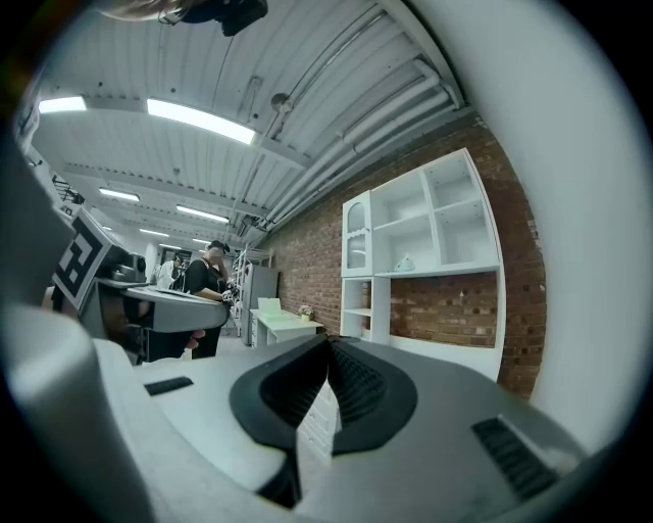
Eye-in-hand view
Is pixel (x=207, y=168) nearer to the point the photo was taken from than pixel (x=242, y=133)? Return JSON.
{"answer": false}

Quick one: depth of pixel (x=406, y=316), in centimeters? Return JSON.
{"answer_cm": 103.4}

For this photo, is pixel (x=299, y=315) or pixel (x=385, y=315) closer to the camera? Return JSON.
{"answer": "pixel (x=385, y=315)"}

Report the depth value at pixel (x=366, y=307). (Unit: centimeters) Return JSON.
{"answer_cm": 130.4}

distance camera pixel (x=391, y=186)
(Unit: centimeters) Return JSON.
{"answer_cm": 98.8}

